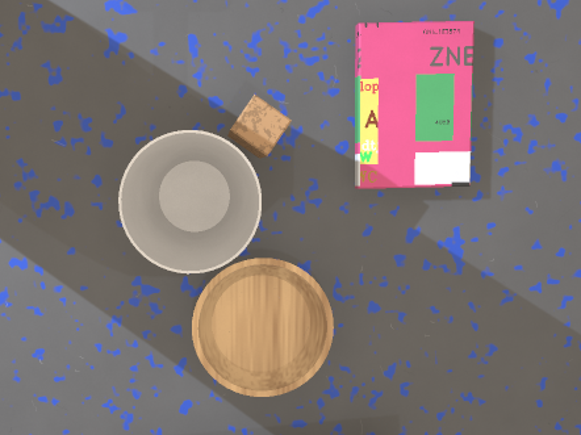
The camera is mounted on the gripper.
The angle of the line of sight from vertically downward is 7°.
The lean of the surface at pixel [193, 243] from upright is 11°.
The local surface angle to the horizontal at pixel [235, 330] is 0°.
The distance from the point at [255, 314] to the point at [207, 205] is 6 cm.
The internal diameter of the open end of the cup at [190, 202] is 5 cm.
